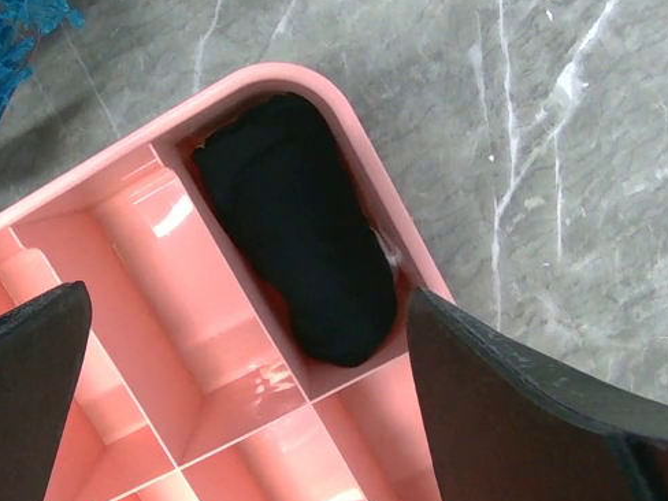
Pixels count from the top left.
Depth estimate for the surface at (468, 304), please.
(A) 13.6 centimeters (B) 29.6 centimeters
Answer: B
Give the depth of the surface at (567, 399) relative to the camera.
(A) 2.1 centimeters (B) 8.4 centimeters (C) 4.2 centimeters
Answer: B
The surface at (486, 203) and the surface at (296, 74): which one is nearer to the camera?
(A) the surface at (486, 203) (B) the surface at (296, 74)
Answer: B
